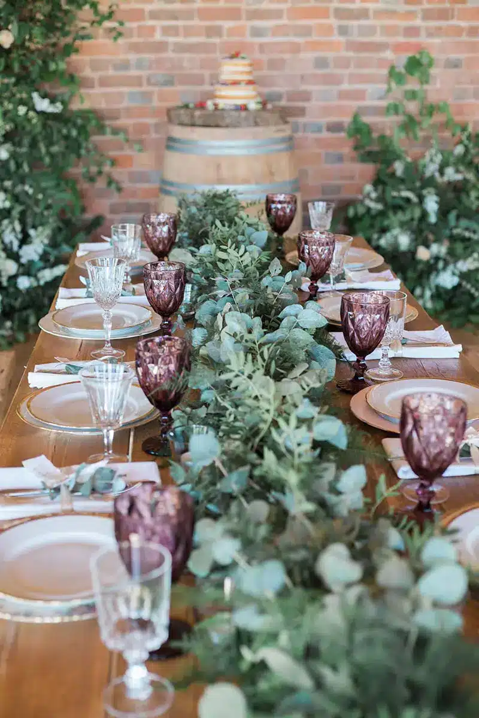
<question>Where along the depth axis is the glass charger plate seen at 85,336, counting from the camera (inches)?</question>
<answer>Approximately 135.0 inches</answer>
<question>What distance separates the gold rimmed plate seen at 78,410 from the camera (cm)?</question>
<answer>Approximately 295.1 centimeters</answer>
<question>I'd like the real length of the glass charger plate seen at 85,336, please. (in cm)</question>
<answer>Approximately 30.4 centimeters</answer>
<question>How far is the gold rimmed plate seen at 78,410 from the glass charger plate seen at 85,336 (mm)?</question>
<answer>Approximately 510 millimeters</answer>
